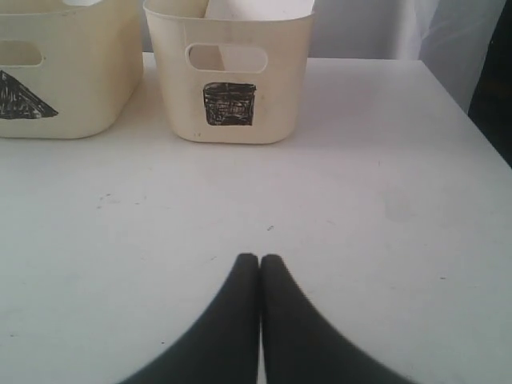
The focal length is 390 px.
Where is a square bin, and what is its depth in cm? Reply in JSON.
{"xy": [279, 88], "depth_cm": 41.0}
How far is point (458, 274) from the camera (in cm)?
31.6
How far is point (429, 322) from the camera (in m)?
0.281
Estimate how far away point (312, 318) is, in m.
0.083
